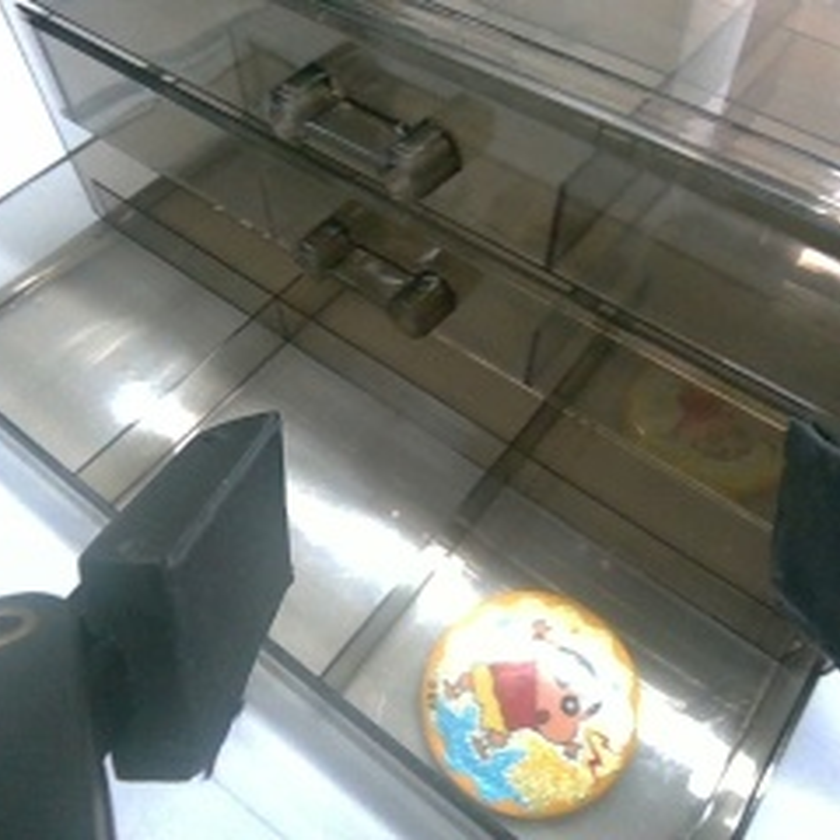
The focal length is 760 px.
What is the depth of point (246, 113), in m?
0.152
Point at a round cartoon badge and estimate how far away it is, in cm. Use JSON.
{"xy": [530, 673], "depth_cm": 15.5}
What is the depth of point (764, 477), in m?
0.140
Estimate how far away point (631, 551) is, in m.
0.178
